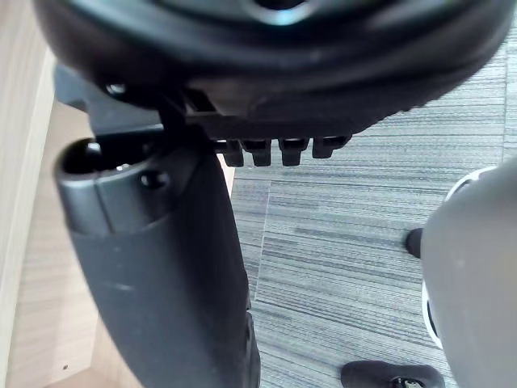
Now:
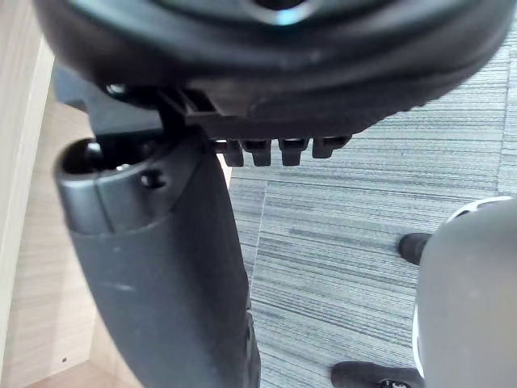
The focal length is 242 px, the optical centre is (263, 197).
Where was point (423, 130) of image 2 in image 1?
[425, 126]
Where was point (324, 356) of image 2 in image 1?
[333, 356]
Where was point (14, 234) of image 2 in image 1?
[20, 229]
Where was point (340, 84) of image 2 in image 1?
on the gripper
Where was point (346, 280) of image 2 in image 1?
[353, 277]
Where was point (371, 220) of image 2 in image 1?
[376, 216]
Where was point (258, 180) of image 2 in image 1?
[261, 180]
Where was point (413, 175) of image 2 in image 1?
[417, 171]
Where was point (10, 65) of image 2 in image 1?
[16, 63]
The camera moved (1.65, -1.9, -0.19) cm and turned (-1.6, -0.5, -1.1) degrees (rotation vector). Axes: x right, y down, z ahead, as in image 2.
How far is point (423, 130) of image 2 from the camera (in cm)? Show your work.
Same point in image 1: (425, 126)
Lens distortion: small
Without the rotation = (425, 126) rotated by (1.6, 0.5, 1.1) degrees = (431, 121)
Disparity in y = 121 − 130 = -9 px, too small to triangulate
Estimated depth ≈ 53.8 cm
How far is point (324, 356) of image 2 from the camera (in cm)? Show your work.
Same point in image 1: (333, 356)
Lens distortion: small
Without the rotation = (333, 356) rotated by (1.6, 0.5, 1.1) degrees = (331, 348)
Disparity in y = 348 − 356 = -8 px, too small to triangulate
Estimated depth ≈ 56.2 cm
